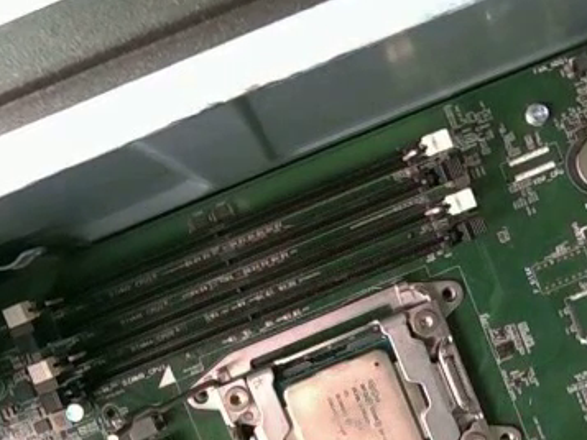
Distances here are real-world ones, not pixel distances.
Between pixel [275, 245] and pixel [568, 119], the distance is 11 cm.
The distance from the camera to pixel [214, 232] comes out to 23 cm.
Looking through the camera, pixel [83, 399] is about 23 cm away.
Pixel [252, 194] has a depth from the camera of 23 cm.
